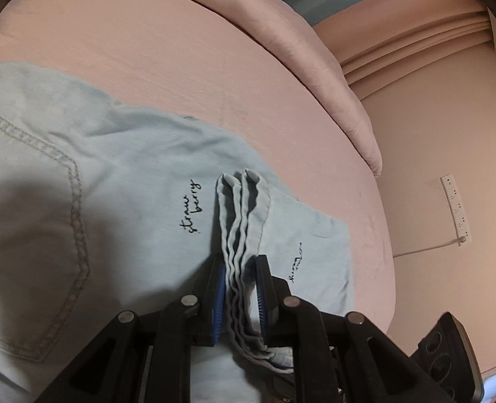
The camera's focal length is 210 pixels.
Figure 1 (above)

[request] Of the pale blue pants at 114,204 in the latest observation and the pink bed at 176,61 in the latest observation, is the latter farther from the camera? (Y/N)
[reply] Y
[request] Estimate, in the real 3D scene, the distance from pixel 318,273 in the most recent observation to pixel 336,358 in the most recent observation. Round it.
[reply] Around 16 cm, point to point.
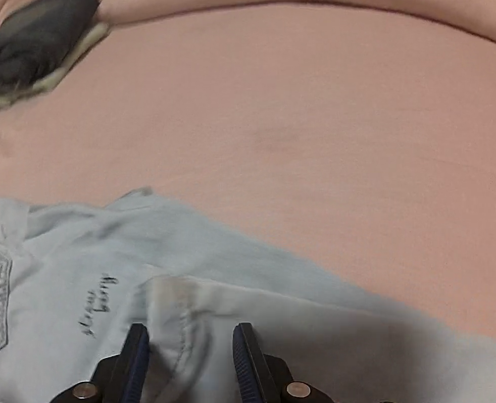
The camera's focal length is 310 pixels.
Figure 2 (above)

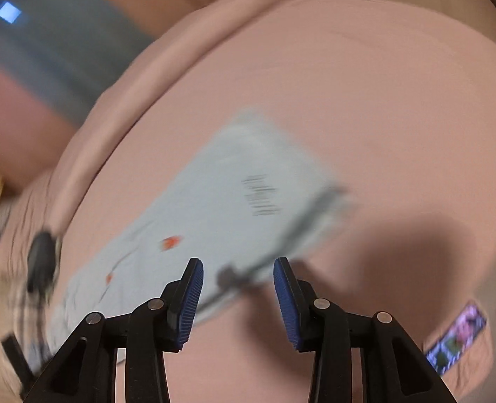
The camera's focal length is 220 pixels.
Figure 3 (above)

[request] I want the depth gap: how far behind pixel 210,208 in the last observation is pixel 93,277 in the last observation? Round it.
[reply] Pixel 93,277 in the last observation is farther by 9 cm.
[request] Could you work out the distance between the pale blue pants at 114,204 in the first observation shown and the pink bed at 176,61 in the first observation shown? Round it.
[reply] Straight line: 18 cm.
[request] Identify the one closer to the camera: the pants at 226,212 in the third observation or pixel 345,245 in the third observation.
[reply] It's pixel 345,245 in the third observation.
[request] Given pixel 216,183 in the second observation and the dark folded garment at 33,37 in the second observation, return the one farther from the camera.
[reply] The dark folded garment at 33,37 in the second observation.
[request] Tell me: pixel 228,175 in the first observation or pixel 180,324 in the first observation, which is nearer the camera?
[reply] Pixel 180,324 in the first observation is nearer the lens.
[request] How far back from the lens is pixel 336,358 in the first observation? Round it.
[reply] I'd say 6 cm.
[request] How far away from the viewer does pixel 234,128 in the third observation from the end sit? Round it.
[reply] The camera is 21 cm from pixel 234,128 in the third observation from the end.
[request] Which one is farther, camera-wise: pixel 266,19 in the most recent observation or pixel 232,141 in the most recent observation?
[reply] It's pixel 266,19 in the most recent observation.
